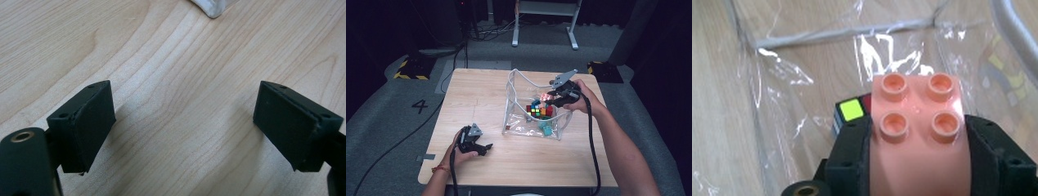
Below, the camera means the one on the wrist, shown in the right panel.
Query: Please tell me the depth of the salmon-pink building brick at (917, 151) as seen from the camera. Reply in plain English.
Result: In camera coordinates, the salmon-pink building brick at (917, 151) has a depth of 81 millimetres.
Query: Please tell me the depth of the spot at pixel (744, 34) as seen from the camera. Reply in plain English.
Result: In camera coordinates, the spot at pixel (744, 34) has a depth of 307 millimetres.
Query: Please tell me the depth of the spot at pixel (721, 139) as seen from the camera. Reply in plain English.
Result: In camera coordinates, the spot at pixel (721, 139) has a depth of 263 millimetres.
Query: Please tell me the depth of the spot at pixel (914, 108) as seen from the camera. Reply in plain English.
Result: In camera coordinates, the spot at pixel (914, 108) has a depth of 88 millimetres.
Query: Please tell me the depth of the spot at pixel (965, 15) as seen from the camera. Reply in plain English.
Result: In camera coordinates, the spot at pixel (965, 15) has a depth of 350 millimetres.
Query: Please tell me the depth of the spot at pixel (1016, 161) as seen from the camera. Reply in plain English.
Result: In camera coordinates, the spot at pixel (1016, 161) has a depth of 64 millimetres.
